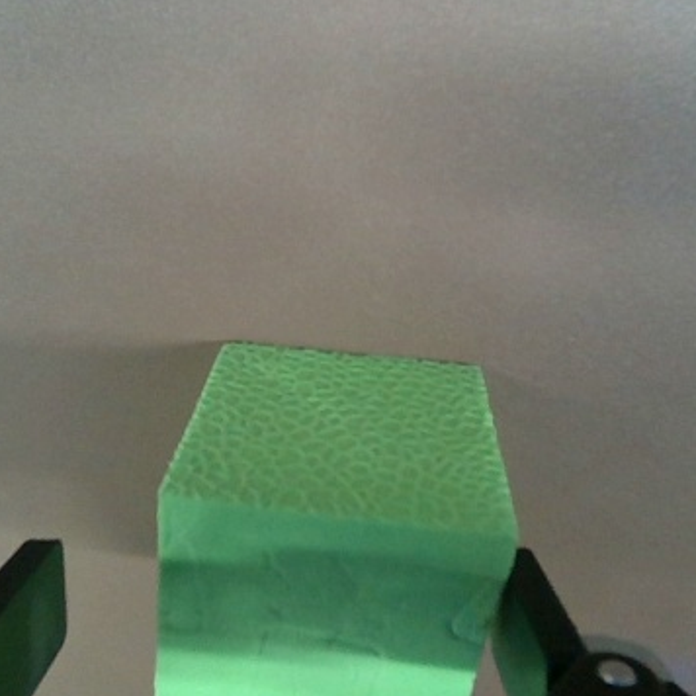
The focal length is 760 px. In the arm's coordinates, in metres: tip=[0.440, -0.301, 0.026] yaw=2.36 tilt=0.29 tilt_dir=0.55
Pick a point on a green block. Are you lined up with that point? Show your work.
Green block: at (341, 519)
Spot straight below the gripper: (279, 588)
Offset right in the picture ≈ 0.015 m
Offset up in the picture ≈ 0.037 m
Picture right, in the arm's axes = (cos(yaw), sin(yaw)) = (cos(2.36), sin(2.36)) = (-0.710, 0.704)
Picture up, in the arm's axes = (-sin(yaw), cos(yaw)) = (-0.704, -0.710)
Move = offset right × picture right + offset up × picture up = 0.015 × (-0.710, 0.704) + 0.037 × (-0.704, -0.710) = (-0.037, -0.016) m
Target = tip + move = (0.440, -0.301) + (-0.037, -0.016) = (0.403, -0.317) m
Distance to move = √((-0.037)² + (-0.016)²) = 0.040 m
Lined up (within 0.02 m)? 0.040 ≥ 0.02, so no
